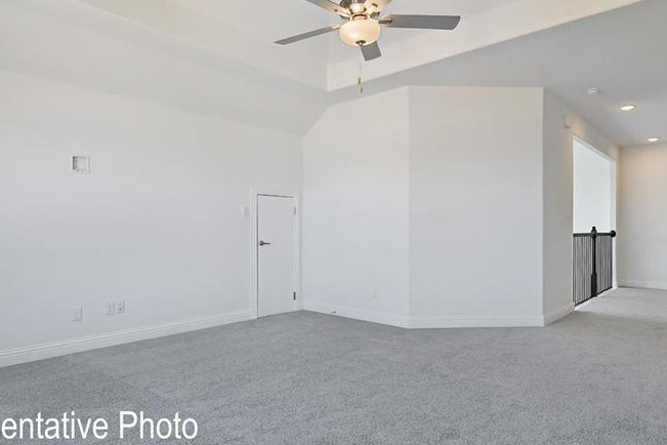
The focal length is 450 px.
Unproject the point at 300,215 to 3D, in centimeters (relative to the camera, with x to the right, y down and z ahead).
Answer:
(-48, -9, 661)

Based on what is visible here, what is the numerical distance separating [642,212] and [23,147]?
9.82 m

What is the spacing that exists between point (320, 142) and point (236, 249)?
6.39ft

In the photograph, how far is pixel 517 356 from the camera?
13.1 ft

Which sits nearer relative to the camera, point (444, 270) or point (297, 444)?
point (297, 444)

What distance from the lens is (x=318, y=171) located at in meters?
6.48

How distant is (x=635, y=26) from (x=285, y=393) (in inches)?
158

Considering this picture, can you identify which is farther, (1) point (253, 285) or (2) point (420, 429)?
(1) point (253, 285)

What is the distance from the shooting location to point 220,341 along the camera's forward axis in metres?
4.71

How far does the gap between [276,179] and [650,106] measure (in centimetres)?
514

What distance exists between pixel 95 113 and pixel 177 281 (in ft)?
6.50

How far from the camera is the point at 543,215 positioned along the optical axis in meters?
5.23

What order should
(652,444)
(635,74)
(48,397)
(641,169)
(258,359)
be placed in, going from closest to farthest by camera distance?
(652,444) → (48,397) → (258,359) → (635,74) → (641,169)

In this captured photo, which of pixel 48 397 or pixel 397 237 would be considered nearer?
pixel 48 397

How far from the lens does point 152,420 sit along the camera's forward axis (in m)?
2.76

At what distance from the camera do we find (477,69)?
473cm

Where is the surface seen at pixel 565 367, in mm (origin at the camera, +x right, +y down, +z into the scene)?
(1929, 1209, 3670)

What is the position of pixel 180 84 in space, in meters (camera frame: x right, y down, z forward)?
(-1.64, -1.47, 4.89)

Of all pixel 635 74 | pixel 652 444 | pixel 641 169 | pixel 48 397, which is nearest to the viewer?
pixel 652 444

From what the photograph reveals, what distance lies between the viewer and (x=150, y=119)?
16.5ft

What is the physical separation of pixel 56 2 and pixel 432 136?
386cm

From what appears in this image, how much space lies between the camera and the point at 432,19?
9.88ft

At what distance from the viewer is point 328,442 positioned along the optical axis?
2438 millimetres
